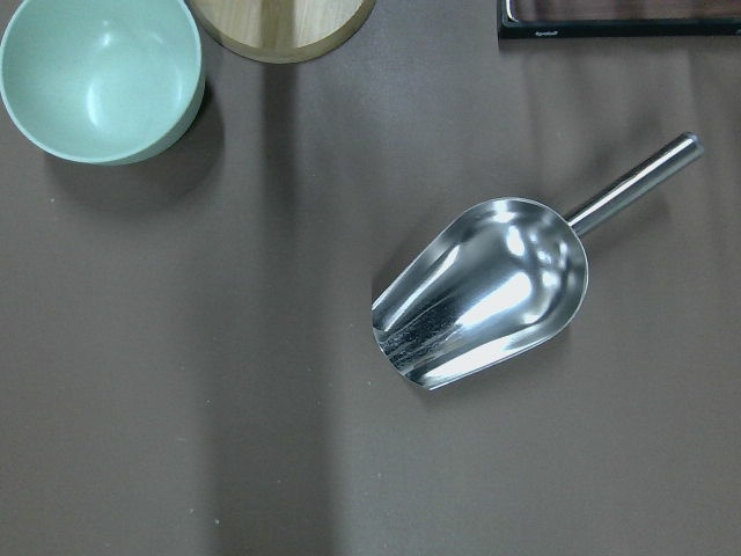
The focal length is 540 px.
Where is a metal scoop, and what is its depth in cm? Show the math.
Location: (498, 284)
Opposite edges: (518, 199), (573, 318)
Size in the image = √((573 − 518)² + (318 − 199)²) = 131 px
Actual size ≈ 8.2 cm
Depth = focal length × actual size / size in the image = 540 × 8.2 / 131 = 33.8 cm
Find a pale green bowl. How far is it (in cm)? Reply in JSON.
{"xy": [101, 75], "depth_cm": 39.2}
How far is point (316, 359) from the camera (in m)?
0.378
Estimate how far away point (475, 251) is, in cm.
35.6
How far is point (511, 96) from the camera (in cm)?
38.8
